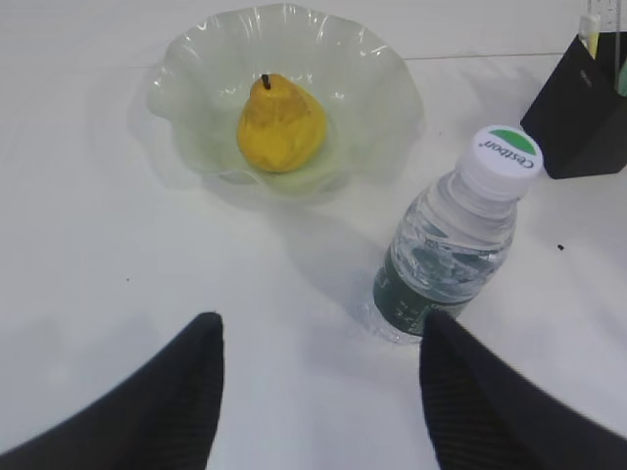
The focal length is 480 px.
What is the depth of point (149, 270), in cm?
35.3
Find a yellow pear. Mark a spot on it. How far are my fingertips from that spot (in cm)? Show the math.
Where the fingertips would meet: at (324, 361), depth ~ 12.0 cm
Yellow pear: at (282, 125), depth ~ 36.1 cm
Forward = object depth - fingertip depth = 36.1 - 12.0 = 24.1 cm
Right of the fingertips ~ -2.6 cm
Down from the fingertips ~ -10.5 cm
Distance = sqrt(forward**2 + right**2 + down**2) = sqrt(24.1**2 + (-2.6)**2 + (-10.5)**2) = 26.4 cm
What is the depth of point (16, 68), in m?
0.451
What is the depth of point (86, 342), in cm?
32.1
